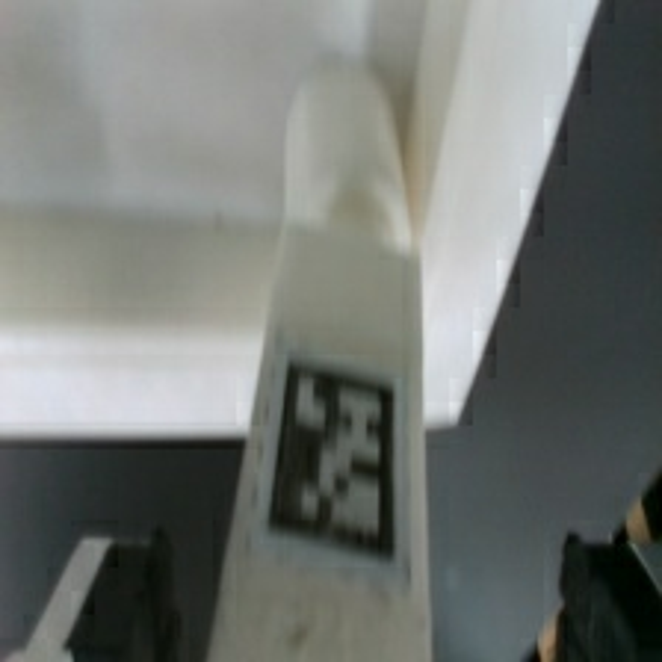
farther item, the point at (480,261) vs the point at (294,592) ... point at (480,261)
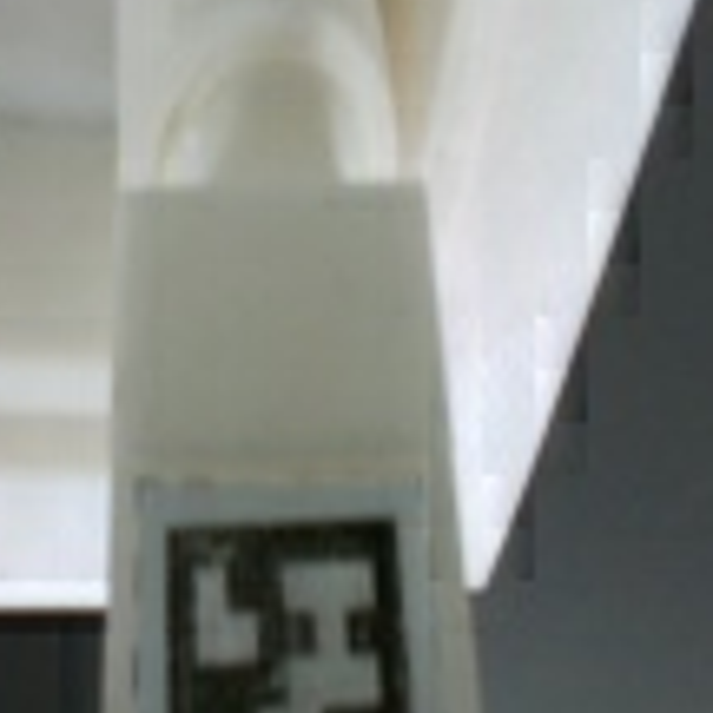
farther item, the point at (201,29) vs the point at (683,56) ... point at (683,56)
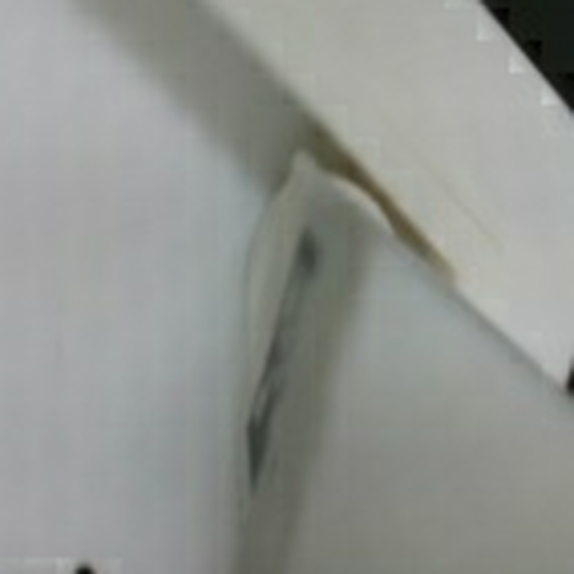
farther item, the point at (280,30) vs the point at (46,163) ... point at (46,163)
